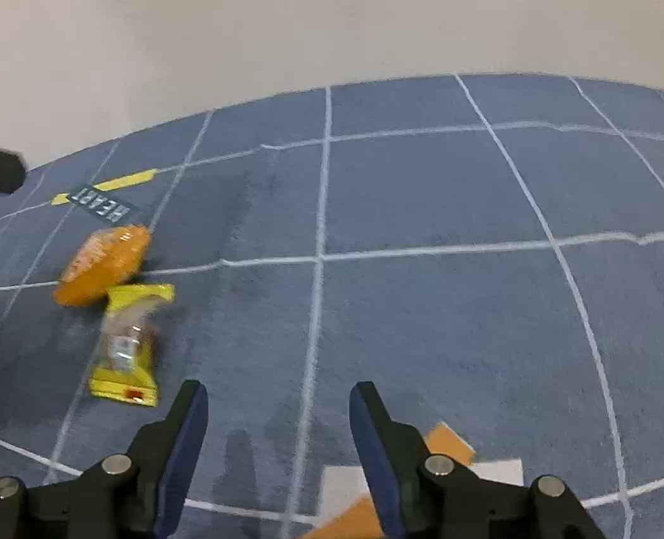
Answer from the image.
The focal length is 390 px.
Which of point (214, 290) and the yellow packet at (129, 349) is at the greater distance from the camera? Point (214, 290) is more distant.
Distance from point (81, 426) to the yellow packet at (129, 349)? Approximately 53 millimetres.
Depth of point (239, 414) from the viewer? Looks like 150 millimetres.
whats closer to the camera point (289, 448) or point (397, 484) Going with point (397, 484).
